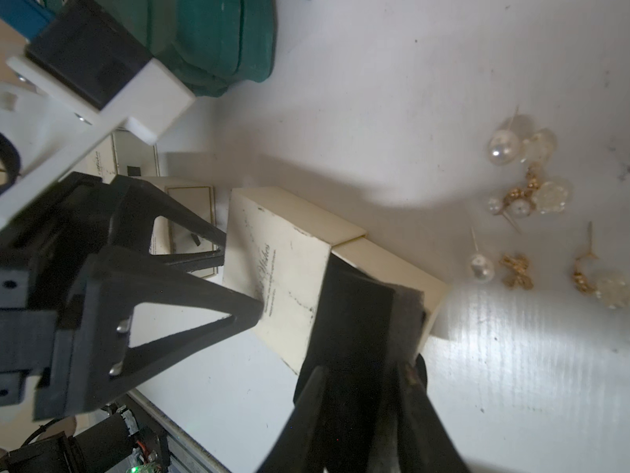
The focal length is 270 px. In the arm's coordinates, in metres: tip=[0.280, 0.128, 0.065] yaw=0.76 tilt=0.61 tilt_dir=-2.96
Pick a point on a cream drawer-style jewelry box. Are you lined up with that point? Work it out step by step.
Cream drawer-style jewelry box: at (276, 278)
Spot straight below the gripper: (408, 318)
Error right in the picture ≈ -0.066 m
Error up in the picture ≈ 0.019 m
Picture right, in the arm's axes = (cos(yaw), sin(yaw)) = (cos(0.76), sin(0.76)) = (0.725, 0.689)
Picture up, in the arm's axes = (-sin(yaw), cos(yaw)) = (-0.689, 0.725)
Move = error right × picture right + error up × picture up = -0.066 × (0.725, 0.689) + 0.019 × (-0.689, 0.725) = (-0.061, -0.032) m
Goal = tip + move = (0.280, 0.128) + (-0.061, -0.032) = (0.219, 0.096) m
Length of the move = √((-0.061)² + (-0.032)²) = 0.069 m
Lined up (within 0.02 m)? 0.069 ≥ 0.02, so no
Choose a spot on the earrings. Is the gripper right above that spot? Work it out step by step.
Earrings: at (547, 204)
Spot straight below the gripper: (408, 318)
Error right in the picture ≈ 0.056 m
Error up in the picture ≈ 0.060 m
Picture right, in the arm's axes = (cos(yaw), sin(yaw)) = (cos(0.76), sin(0.76)) = (0.725, 0.689)
Picture up, in the arm's axes = (-sin(yaw), cos(yaw)) = (-0.689, 0.725)
Move = error right × picture right + error up × picture up = 0.056 × (0.725, 0.689) + 0.060 × (-0.689, 0.725) = (-0.001, 0.082) m
Goal = tip + move = (0.280, 0.128) + (-0.001, 0.082) = (0.279, 0.210) m
Length of the move = √((-0.001)² + 0.082²) = 0.082 m
Lined up (within 0.02 m)? 0.082 ≥ 0.02, so no
